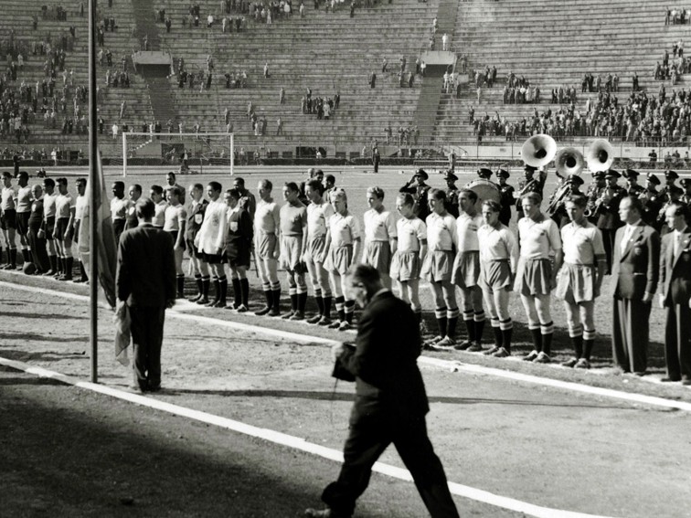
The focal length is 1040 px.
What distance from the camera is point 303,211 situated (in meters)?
15.8

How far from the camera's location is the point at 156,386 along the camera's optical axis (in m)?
11.1

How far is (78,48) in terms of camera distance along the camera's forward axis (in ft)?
213

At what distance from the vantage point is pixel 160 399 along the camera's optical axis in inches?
426

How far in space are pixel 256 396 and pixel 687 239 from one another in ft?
16.8

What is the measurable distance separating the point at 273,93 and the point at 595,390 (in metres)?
55.0

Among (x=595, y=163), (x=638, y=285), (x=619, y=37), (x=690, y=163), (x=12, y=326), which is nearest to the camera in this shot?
(x=638, y=285)

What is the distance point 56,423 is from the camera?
32.1 feet

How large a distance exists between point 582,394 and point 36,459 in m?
5.85

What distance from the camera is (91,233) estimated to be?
36.7 ft

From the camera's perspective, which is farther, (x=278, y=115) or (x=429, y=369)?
(x=278, y=115)

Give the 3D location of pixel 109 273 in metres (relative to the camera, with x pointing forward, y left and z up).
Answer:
(11.47, 2.63, -0.16)

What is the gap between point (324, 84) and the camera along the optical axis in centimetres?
6481

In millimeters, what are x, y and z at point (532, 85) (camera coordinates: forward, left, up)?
(61878, -11067, 10292)

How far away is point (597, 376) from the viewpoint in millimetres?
12098

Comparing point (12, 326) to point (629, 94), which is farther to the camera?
point (629, 94)

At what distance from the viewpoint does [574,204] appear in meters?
12.6

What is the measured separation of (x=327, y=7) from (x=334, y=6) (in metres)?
0.52

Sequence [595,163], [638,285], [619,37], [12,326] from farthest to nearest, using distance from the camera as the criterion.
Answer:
[619,37] → [595,163] → [12,326] → [638,285]

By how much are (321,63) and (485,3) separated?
37.9ft

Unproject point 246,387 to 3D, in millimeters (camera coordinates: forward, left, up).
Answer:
(11491, 1102, -1433)

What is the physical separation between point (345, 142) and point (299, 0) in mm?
14120

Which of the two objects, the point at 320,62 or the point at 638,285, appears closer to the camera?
the point at 638,285
